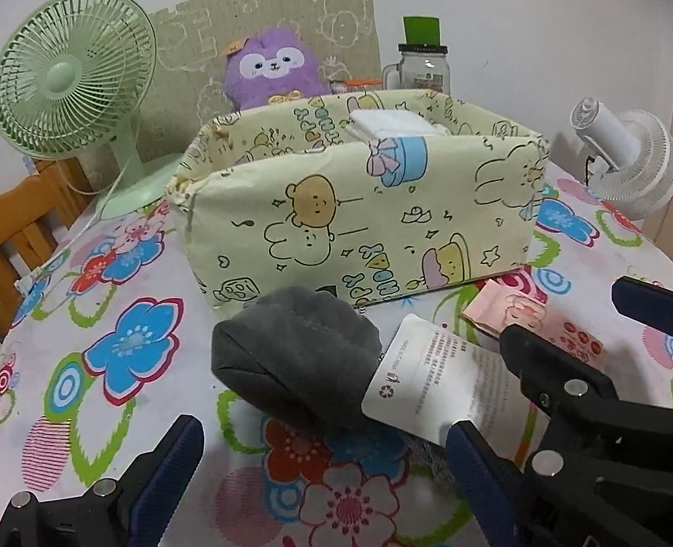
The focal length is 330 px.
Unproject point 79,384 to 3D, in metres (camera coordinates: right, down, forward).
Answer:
(-0.180, 0.069, 0.171)

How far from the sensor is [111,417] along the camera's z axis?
0.151 meters

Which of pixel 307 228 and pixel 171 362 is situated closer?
pixel 307 228

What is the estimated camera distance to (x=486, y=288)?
19.2 cm

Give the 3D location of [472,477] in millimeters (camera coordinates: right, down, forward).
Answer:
(41, 58, 79)

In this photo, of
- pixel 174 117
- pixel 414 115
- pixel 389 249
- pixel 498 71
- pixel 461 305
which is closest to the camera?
pixel 389 249

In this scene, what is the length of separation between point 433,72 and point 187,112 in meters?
0.395

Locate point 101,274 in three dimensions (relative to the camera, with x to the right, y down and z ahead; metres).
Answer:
(-0.233, -0.009, 0.272)

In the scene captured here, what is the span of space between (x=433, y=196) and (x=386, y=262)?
4.2cm

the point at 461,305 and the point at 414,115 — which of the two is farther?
the point at 414,115

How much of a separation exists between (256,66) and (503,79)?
49.4cm

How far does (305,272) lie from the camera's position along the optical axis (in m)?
0.161

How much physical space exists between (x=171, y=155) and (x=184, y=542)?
53.9 cm

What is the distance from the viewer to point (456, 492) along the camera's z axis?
110 mm

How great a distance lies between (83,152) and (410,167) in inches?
15.31

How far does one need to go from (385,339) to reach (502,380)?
6.7 centimetres

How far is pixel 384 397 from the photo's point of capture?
0.127 m

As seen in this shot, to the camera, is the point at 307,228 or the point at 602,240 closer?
the point at 307,228

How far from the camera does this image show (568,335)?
154 millimetres

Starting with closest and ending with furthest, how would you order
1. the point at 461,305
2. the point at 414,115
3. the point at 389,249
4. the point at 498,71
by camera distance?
1. the point at 389,249
2. the point at 461,305
3. the point at 414,115
4. the point at 498,71

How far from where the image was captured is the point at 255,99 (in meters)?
0.402

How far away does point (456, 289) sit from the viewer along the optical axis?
202mm

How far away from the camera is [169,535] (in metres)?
0.100
